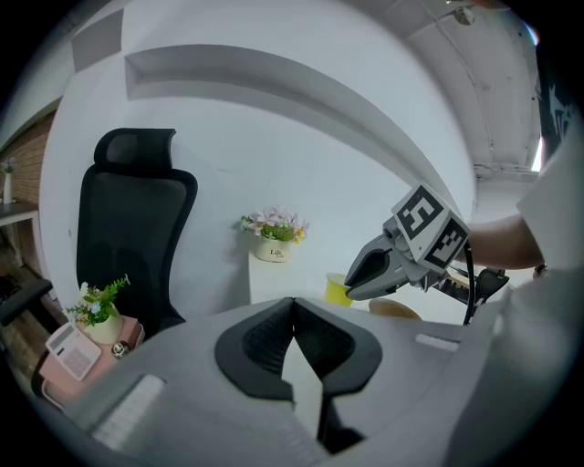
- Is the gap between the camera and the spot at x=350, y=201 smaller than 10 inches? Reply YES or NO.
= NO
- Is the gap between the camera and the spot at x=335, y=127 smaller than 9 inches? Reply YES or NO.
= NO
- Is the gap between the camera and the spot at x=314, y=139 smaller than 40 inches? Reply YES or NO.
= YES
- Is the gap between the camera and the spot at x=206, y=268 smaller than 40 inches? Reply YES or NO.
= YES
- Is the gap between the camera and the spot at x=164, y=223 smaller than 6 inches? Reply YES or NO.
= NO
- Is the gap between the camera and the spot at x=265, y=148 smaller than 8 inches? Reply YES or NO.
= NO
